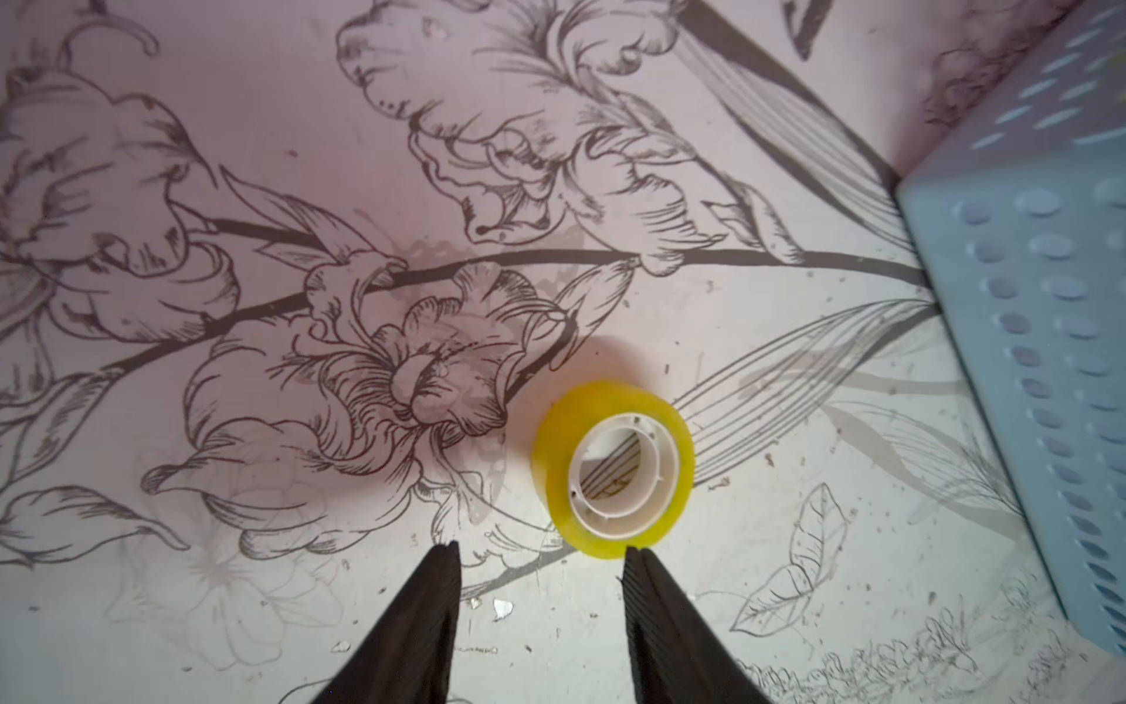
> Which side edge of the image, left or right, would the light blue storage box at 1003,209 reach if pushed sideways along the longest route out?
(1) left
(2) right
1
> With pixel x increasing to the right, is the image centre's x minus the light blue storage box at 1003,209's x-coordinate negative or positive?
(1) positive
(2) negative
2
